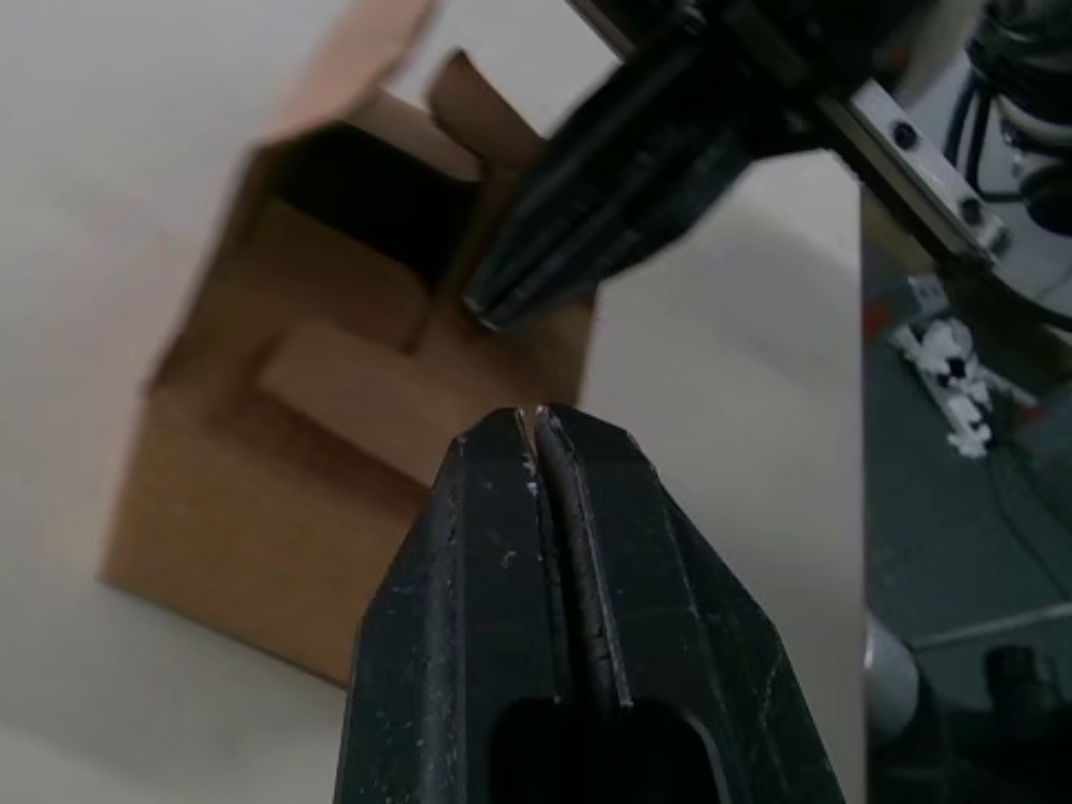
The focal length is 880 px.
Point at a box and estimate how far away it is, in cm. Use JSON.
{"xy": [322, 373], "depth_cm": 14.3}
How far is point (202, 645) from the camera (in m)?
0.170
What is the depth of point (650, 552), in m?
0.066
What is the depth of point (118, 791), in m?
0.151
